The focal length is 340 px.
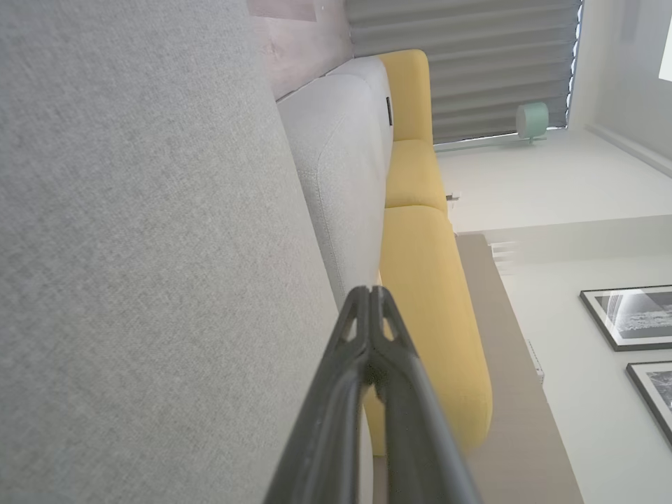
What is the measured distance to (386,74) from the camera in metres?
2.514

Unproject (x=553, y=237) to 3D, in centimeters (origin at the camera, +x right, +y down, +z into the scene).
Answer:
(130.2, -8.8, 193.9)

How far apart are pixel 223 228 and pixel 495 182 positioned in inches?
106.42

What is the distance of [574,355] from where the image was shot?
144.4cm

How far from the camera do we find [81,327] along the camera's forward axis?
0.439 feet

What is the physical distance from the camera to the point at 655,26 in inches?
90.67

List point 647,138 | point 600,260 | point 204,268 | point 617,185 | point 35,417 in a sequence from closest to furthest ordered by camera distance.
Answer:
point 35,417
point 204,268
point 600,260
point 617,185
point 647,138

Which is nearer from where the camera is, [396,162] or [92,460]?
[92,460]

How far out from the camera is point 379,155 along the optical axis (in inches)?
52.42

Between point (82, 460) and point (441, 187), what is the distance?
2.037 meters

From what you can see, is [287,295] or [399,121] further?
[399,121]

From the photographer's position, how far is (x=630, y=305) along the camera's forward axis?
1578 millimetres

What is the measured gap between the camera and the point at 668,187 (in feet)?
6.534

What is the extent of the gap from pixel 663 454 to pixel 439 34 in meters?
3.441

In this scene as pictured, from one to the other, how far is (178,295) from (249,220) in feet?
0.302

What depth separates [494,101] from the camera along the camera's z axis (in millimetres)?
3339

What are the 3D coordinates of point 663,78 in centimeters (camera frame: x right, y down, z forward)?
(237.8, -127.4, 223.6)

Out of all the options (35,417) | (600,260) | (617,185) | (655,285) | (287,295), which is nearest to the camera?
(35,417)

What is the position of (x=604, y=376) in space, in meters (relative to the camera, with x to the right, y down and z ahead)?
(1.151, 0.533, 1.325)

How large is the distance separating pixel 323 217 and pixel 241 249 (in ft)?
1.359

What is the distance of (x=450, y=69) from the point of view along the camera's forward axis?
128.37 inches

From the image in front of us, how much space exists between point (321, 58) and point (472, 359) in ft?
6.415

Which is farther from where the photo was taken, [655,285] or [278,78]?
[655,285]
